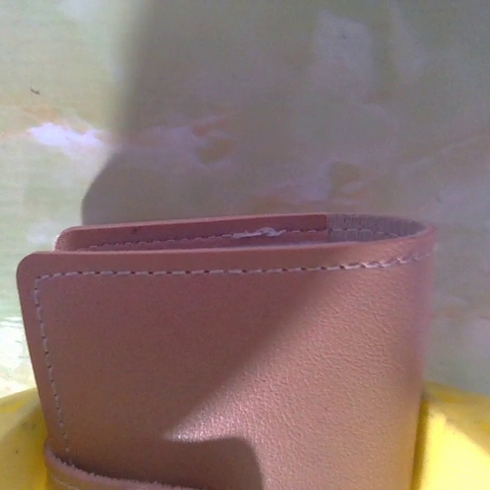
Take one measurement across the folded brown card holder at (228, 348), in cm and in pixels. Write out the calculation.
Real size ≈ 6.7 cm
Edge pixels: (30, 352), (423, 352)
Size in the image = 423 - 30 = 393 px
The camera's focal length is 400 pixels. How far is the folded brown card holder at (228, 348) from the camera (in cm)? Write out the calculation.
Distance from the camera = focal length * real size / size in the image = 400 * 6.7 / 393 = 6.8 cm
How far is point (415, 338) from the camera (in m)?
0.06
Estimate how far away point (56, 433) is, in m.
0.07
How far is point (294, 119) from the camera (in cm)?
8.3
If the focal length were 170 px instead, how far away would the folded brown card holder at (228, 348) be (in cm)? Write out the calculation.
Distance from the camera = focal length * real size / size in the image = 170 * 6.7 / 393 = 2.9 cm
